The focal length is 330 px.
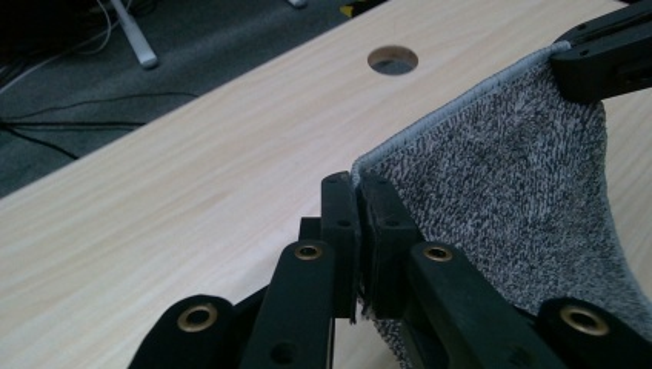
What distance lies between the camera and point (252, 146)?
27.6 centimetres

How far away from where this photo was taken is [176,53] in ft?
4.72

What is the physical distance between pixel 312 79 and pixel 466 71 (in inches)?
5.74

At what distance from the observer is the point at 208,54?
1.42 m

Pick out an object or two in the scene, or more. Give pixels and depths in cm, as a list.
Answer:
- towel [508, 191]: 14.1 cm

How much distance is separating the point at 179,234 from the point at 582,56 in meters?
0.24

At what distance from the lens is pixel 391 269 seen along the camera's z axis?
0.08 metres

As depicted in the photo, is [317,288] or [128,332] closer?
[317,288]

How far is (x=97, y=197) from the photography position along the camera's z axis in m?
0.26

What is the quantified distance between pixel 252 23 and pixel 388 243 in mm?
1676

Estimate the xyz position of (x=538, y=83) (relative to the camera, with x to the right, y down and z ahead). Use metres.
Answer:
(0.090, -0.042, 0.138)

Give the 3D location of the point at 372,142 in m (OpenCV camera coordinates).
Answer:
(0.039, -0.034, 0.271)

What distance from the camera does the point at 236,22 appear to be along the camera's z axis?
1552 millimetres

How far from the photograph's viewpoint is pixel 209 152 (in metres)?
0.28

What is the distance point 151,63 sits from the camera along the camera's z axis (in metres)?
1.37

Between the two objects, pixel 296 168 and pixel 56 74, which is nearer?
pixel 296 168

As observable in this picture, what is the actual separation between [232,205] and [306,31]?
4.633 feet

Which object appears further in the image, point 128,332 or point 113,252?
point 113,252
